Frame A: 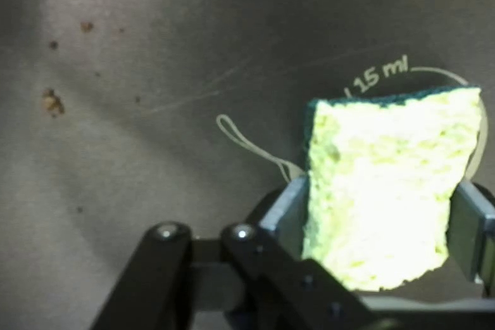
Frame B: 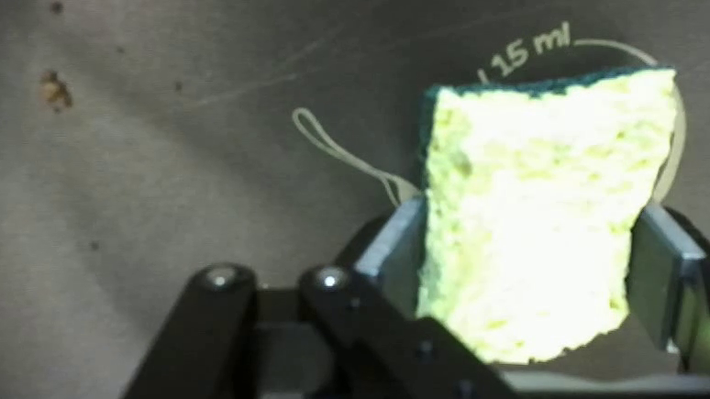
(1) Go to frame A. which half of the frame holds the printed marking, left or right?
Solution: Right
